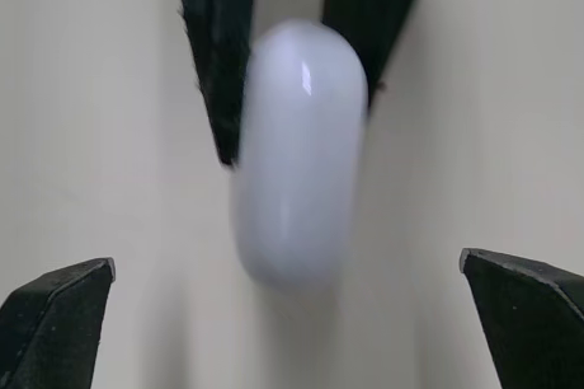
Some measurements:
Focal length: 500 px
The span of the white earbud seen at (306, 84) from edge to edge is 0.021 metres.
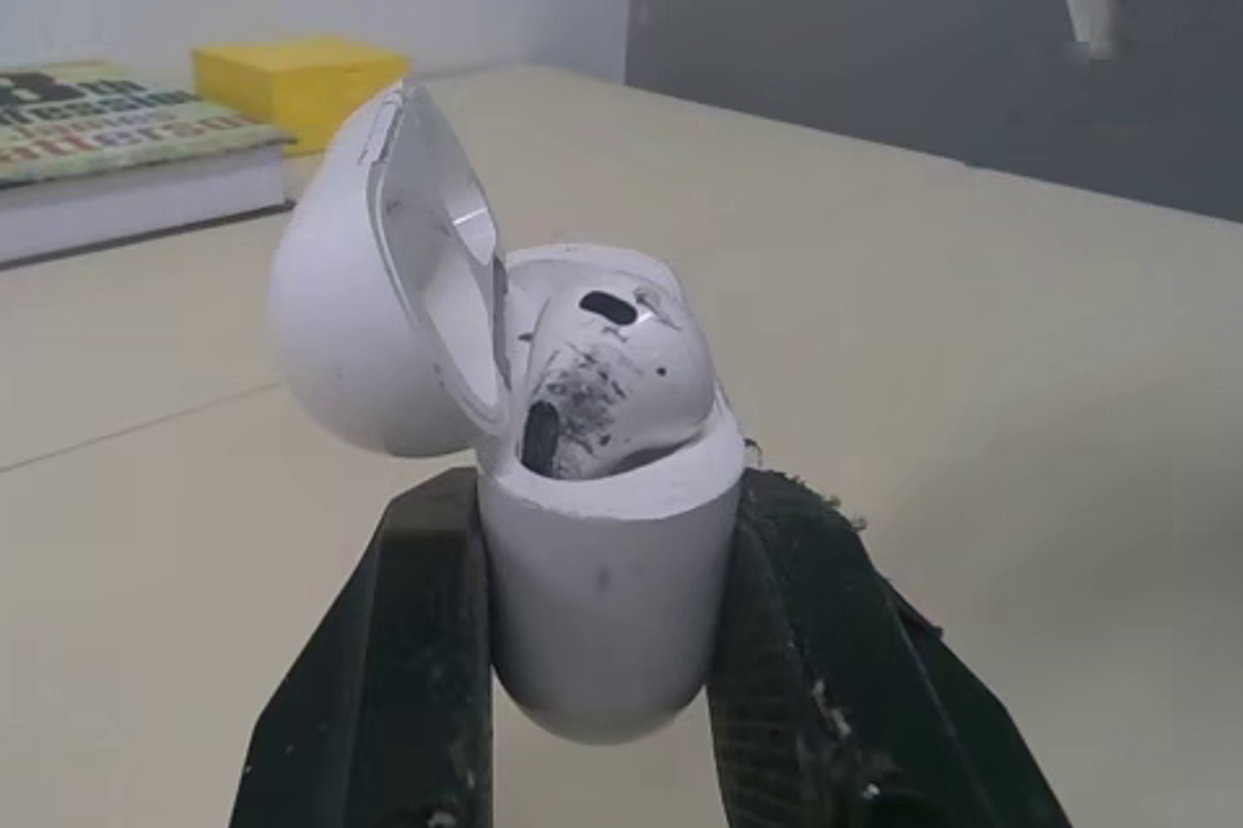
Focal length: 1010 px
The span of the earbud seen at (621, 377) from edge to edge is 0.014 metres.
